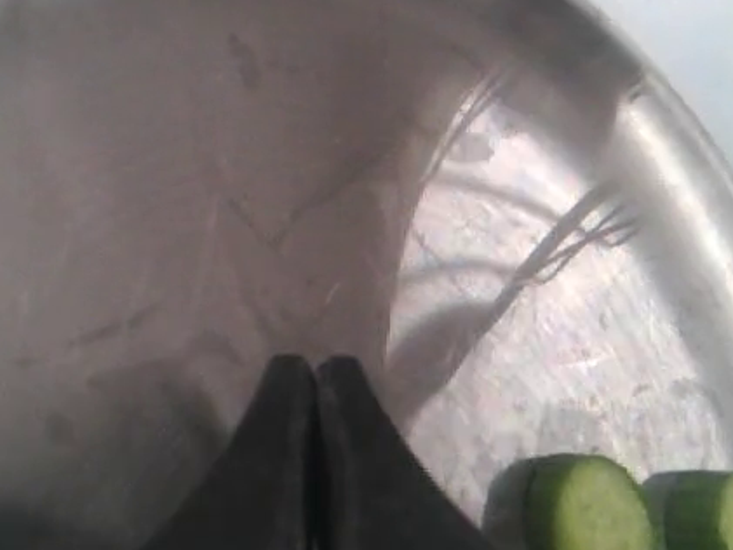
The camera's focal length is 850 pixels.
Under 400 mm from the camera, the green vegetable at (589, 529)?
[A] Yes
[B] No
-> A
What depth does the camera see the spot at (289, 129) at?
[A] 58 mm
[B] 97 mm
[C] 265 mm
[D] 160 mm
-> D
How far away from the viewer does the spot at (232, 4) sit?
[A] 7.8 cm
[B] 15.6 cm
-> B
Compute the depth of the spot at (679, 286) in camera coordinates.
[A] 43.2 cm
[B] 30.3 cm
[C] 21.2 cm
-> C
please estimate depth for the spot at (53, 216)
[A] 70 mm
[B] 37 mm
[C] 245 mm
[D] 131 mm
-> D
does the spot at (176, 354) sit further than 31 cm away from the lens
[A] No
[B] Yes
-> A
